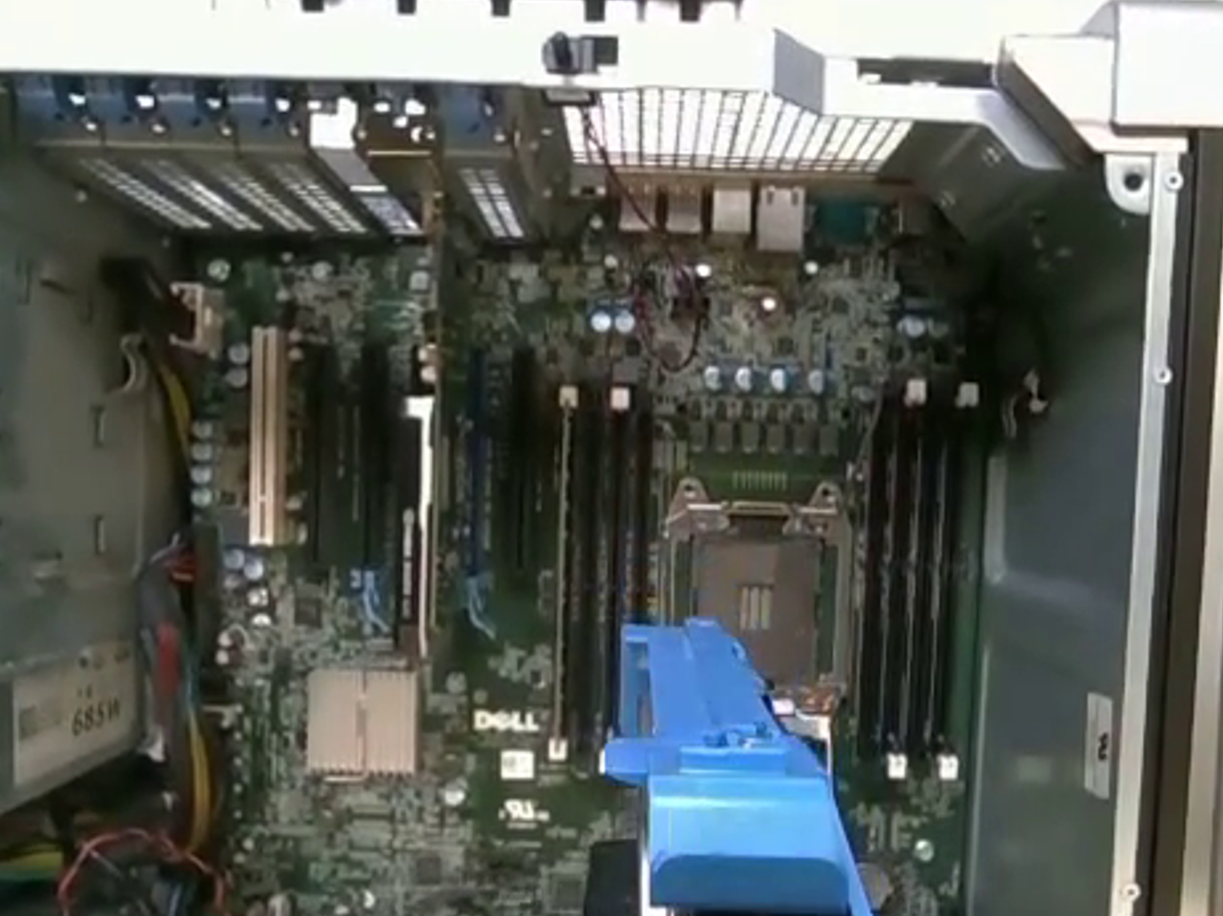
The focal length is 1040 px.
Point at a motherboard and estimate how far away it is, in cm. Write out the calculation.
Position in the image: (470, 458)
Endpoints: (207, 581), (971, 568)
Size in the image = √((971 - 207)² + (581 - 568)²) = 764 px
Physical size ≈ 31.1 cm
Depth = focal length × physical size / size in the image = 1040 × 31.1 / 764 = 42.3 cm
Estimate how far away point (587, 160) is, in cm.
35.5
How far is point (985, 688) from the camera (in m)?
0.419
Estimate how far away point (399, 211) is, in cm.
37.4
